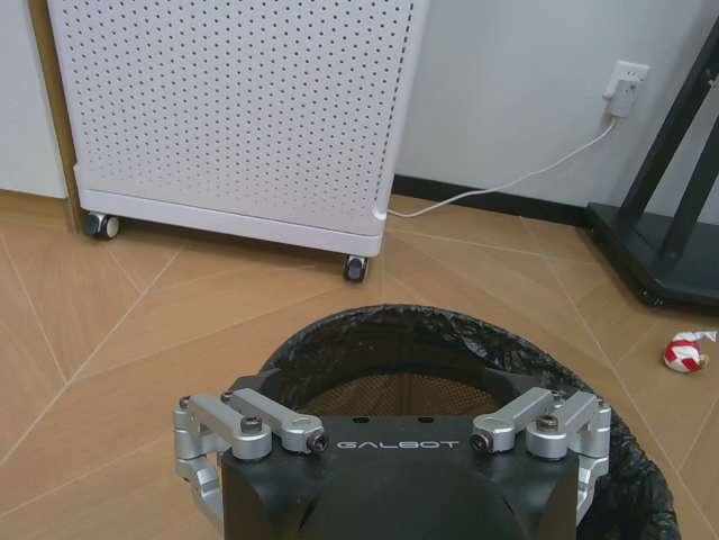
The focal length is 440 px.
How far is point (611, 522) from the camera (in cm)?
25.0
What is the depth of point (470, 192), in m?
1.217
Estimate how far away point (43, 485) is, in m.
0.430
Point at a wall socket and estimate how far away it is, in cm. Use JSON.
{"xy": [628, 75], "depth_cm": 104.9}
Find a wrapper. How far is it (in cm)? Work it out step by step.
Pixel: (683, 352)
Edges: (690, 331), (690, 372)
Apparent span = 372 − 331 = 41 px
True span ≈ 7.2 cm
Distance from the camera = focal length × true span ÷ apparent span = 440 × 7.2 ÷ 41 = 77.3 cm
